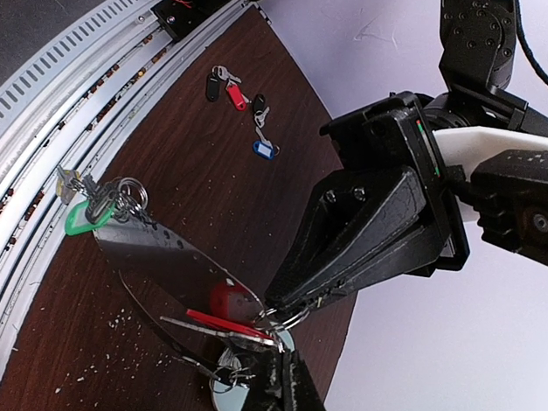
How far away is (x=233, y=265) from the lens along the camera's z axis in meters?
0.451

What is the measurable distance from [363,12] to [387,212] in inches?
23.14

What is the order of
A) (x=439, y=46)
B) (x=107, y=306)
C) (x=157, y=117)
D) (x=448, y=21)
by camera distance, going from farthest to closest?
(x=439, y=46), (x=157, y=117), (x=107, y=306), (x=448, y=21)

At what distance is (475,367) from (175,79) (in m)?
0.822

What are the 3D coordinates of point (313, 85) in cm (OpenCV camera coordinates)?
(10.2, -31.4, 72.9)

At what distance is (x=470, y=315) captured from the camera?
0.579 m

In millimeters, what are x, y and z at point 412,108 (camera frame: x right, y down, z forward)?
(61, -42, 116)

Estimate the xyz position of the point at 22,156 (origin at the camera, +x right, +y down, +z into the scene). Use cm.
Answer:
(-25.9, -4.9, 22.7)

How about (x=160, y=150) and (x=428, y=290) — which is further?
(x=428, y=290)

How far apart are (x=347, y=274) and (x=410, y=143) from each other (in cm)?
6.0

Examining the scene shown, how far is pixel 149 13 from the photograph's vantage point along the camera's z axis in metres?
0.336

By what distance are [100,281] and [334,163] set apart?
57.6 centimetres

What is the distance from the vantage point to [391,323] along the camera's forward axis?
68.9cm

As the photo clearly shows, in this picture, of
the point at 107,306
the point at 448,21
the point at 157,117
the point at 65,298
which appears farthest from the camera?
the point at 157,117

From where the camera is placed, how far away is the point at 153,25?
13.60 inches

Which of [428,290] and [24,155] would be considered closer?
[24,155]

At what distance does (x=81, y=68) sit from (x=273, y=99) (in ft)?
1.161

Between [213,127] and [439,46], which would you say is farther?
[439,46]

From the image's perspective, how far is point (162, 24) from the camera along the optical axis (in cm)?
35.5

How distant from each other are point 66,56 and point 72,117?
77 millimetres

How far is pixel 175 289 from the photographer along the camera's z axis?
0.428 ft

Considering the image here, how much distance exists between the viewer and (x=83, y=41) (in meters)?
0.269

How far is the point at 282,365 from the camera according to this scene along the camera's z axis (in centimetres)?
7.9
